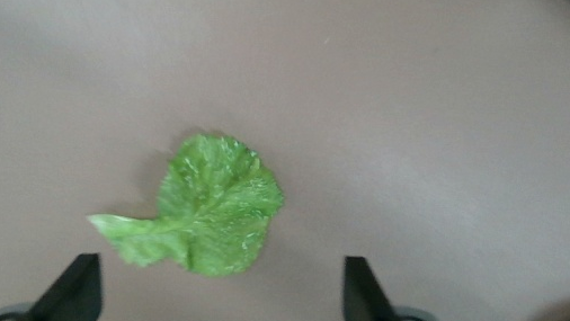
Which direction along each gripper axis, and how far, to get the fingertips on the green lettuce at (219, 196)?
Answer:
left by 1.7 cm, down by 2.9 cm and forward by 22.6 cm
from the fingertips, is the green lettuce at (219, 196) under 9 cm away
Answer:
no
